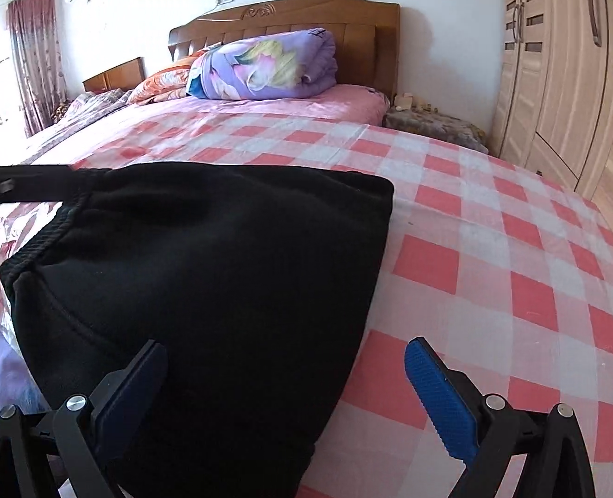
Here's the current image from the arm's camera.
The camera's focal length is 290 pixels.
How far back is pixel x=99, y=110 relative to pixel x=95, y=344, as seen by the camera? Answer in cm. Format: JSON

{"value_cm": 189.3}

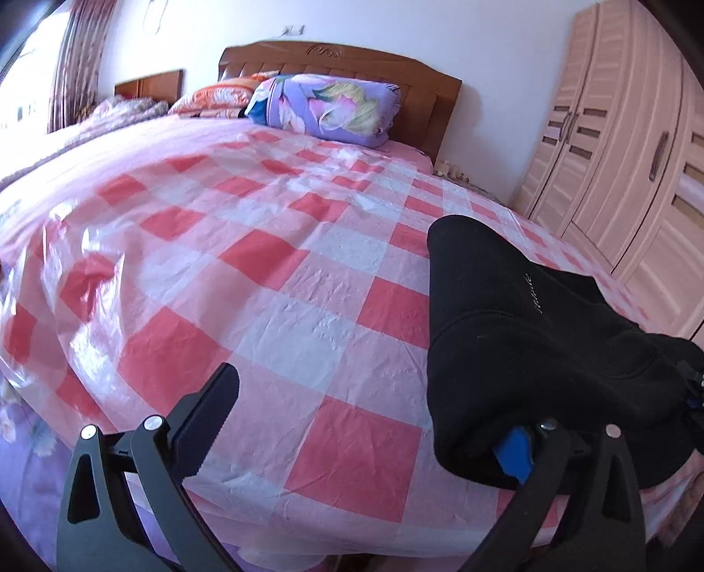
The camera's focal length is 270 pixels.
How far back is pixel x=510, y=199 relative to pixel x=289, y=234, as seen by the camera? Answer in cm. Format: JSON

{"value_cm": 134.3}

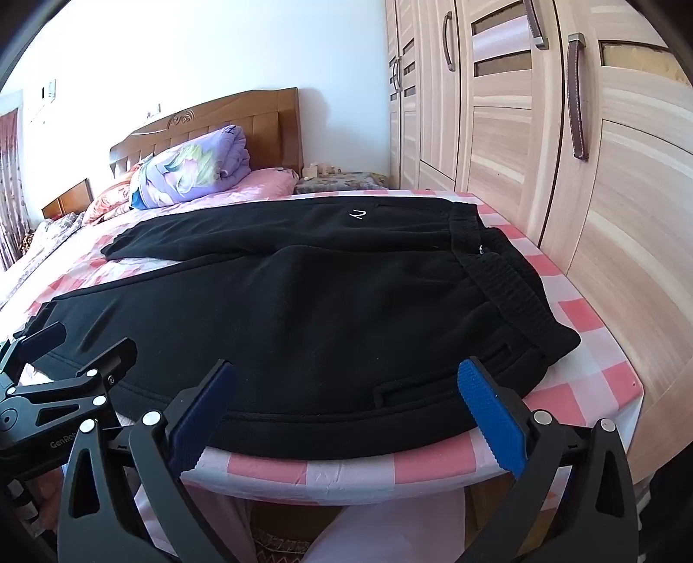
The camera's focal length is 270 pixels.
How far back is pixel x=137, y=227 relative to pixel x=563, y=273, as seen by the camera? Answer in cm. Format: JSON

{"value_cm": 17.7}

